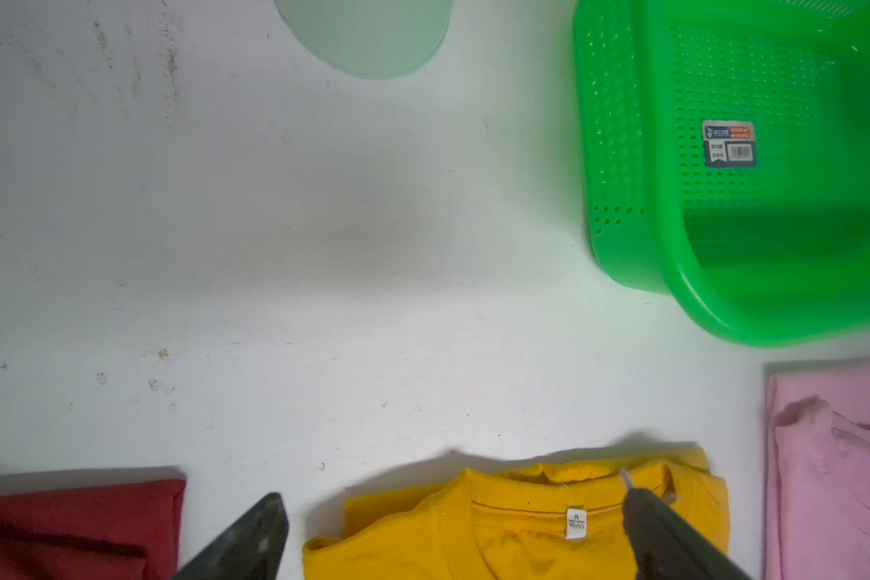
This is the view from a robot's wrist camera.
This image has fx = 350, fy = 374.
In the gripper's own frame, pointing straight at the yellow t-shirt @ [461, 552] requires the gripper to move down.
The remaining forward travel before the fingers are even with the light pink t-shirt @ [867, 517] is 12.8 centimetres.
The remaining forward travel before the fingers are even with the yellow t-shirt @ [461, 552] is 5.7 centimetres.
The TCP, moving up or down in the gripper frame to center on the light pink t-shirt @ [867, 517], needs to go 19.6 centimetres down.
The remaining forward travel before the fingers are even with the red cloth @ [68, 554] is 2.8 centimetres.
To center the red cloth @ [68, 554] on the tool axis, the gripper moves 17.0 centimetres to the left and 7.0 centimetres down.
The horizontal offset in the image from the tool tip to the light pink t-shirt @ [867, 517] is 34.8 centimetres to the right.
